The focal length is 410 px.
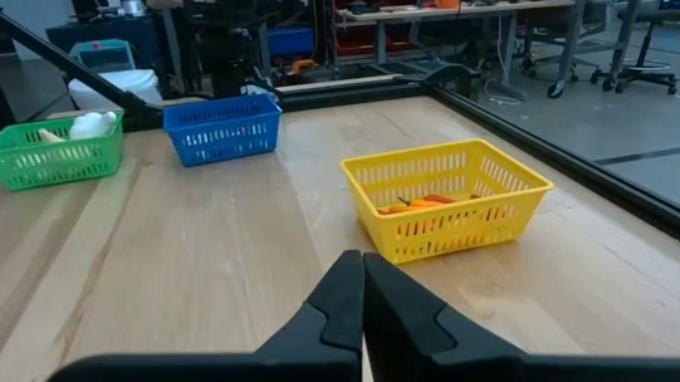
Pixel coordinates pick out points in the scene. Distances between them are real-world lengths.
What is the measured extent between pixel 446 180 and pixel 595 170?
6.23 inches

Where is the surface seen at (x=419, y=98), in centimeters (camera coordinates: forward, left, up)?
(76.9, -14.6, 17.2)

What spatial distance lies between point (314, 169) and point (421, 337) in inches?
17.79

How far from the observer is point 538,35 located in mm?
3639

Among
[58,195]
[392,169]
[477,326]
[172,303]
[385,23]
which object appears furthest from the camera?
[385,23]

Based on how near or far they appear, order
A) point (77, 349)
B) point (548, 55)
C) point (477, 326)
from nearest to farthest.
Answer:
point (477, 326)
point (77, 349)
point (548, 55)

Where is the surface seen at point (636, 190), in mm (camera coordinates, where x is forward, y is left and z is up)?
(397, -282, 0)

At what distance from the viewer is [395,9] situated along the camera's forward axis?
11.287 ft

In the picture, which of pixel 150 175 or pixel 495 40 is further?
pixel 495 40

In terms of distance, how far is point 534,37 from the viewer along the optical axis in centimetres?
366.0

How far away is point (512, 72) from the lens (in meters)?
3.965

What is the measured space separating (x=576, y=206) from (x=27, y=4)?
4546 mm

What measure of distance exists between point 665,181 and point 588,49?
73.95 inches

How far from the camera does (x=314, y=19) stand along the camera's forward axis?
12.211 feet

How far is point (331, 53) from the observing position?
152.60 inches

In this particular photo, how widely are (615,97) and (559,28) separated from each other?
0.719 meters

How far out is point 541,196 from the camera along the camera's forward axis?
32.8 cm

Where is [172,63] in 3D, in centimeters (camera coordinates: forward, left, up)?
(262.6, 109.5, 83.3)

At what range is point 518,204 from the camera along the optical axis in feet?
1.072

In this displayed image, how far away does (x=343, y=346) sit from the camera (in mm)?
60

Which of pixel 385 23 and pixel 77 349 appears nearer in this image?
pixel 77 349

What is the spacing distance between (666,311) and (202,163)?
1.612ft
